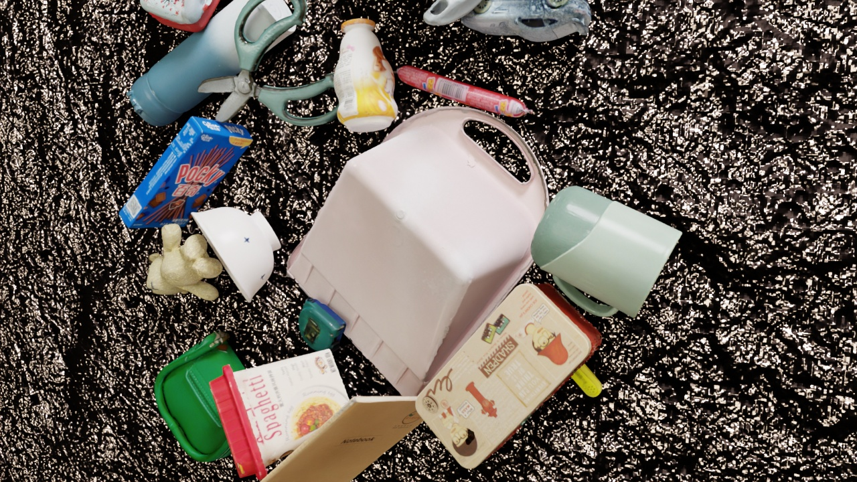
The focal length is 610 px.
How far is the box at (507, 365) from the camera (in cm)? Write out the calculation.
Edge pixels: (569, 305), (439, 440)
True size ≈ 17.6 cm
Size in pixels = sqrt((569 - 439)^2 + (440 - 305)^2) = 187 px
Depth = focal length * true size / size in pixels = 610 * 17.6 / 187 = 57.4 cm
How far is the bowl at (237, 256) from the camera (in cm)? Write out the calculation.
Edge pixels: (193, 212), (250, 301)
True size ≈ 12.0 cm
Size in pixels = sqrt((250 - 193)^2 + (301 - 212)^2) = 106 px
Depth = focal length * true size / size in pixels = 610 * 12.0 / 106 = 69.1 cm
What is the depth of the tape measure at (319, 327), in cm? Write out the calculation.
Edge pixels: (316, 299), (316, 350)
True size ≈ 5.7 cm
Size in pixels = 350 - 299 = 51 px
Depth = focal length * true size / size in pixels = 610 * 5.7 / 51 = 68.2 cm
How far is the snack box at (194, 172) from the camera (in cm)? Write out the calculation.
Edge pixels: (226, 123), (144, 227)
True size ≈ 15.6 cm
Size in pixels = sqrt((226 - 144)^2 + (227 - 123)^2) = 132 px
Depth = focal length * true size / size in pixels = 610 * 15.6 / 132 = 72.1 cm
